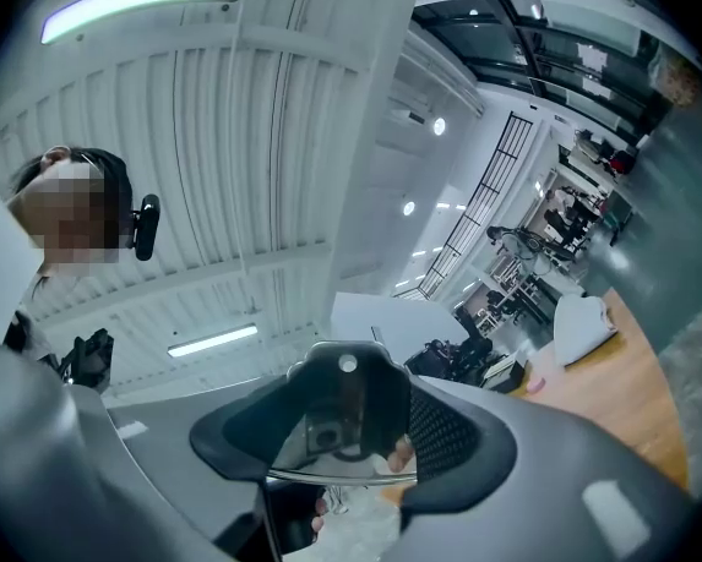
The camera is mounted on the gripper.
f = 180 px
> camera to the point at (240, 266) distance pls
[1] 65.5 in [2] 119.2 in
1
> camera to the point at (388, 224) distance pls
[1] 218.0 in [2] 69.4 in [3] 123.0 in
1
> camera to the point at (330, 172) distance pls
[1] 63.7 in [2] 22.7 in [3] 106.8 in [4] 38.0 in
1
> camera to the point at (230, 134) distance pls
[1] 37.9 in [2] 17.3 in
1
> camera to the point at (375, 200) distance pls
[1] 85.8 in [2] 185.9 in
2
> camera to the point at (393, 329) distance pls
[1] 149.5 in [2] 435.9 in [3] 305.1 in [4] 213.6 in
1
